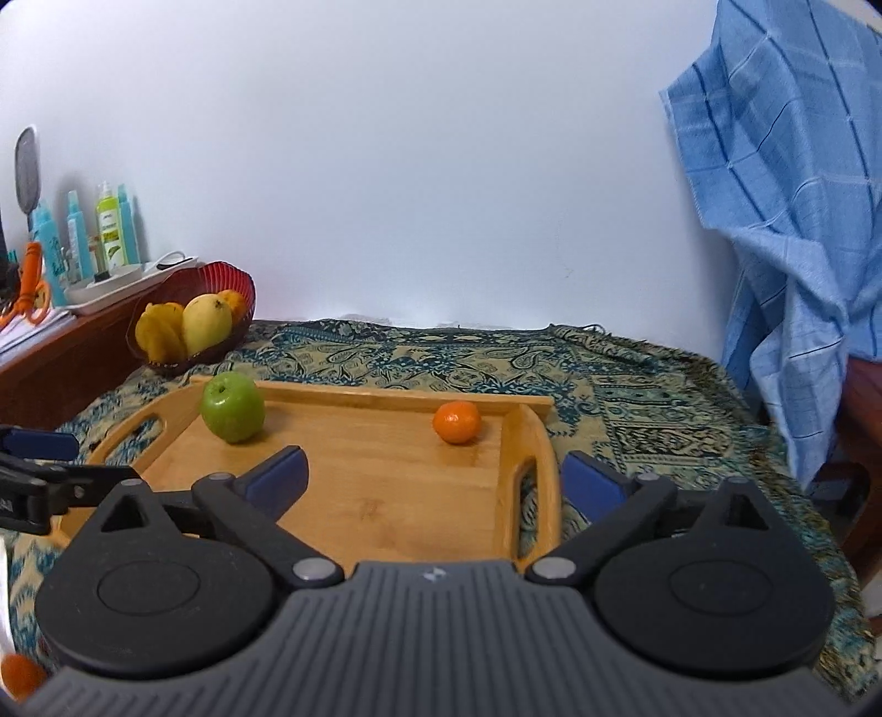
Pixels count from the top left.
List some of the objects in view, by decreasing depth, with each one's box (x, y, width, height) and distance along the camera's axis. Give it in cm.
blue bottle: [117, 184, 24, 80]; 66.2 cm
white tray: [61, 256, 137, 60]; 60.7 cm
red fruit bowl: [126, 261, 130, 116]; 60.4 cm
green spray bottle: [96, 181, 32, 90]; 58.7 cm
orange fruit: [218, 290, 30, 34]; 54.7 cm
yellow pear: [182, 294, 51, 62]; 48.4 cm
orange fruit: [432, 400, 49, 45]; 31.3 cm
green apple: [200, 371, 65, 72]; 30.9 cm
wooden tray: [88, 377, 473, 195]; 28.5 cm

